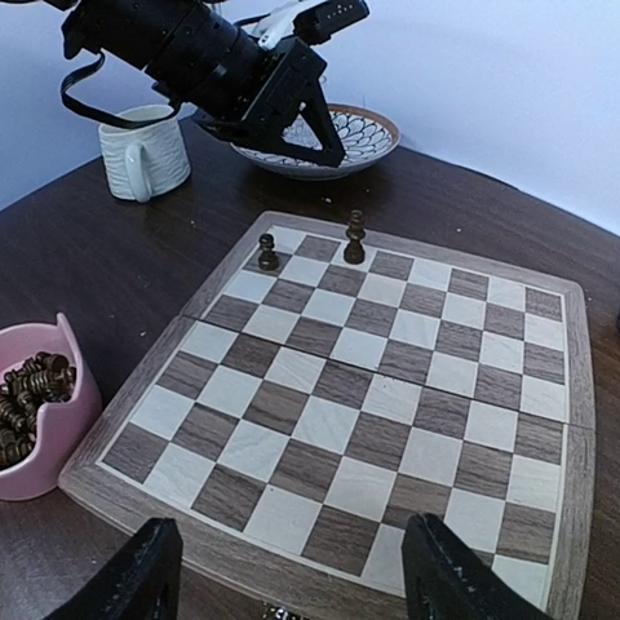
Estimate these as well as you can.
Distance from the fingertips to the pink bowl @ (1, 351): 29.3 centimeters.
The approach-axis offset between the TCP and the white mug is 40.5 centimeters.
The checked wooden board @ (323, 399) sits 15.8 centimeters from the gripper's fingertips.
Lining my fingers up with the white mug takes a sideways move of 15.5 centimeters to the left.
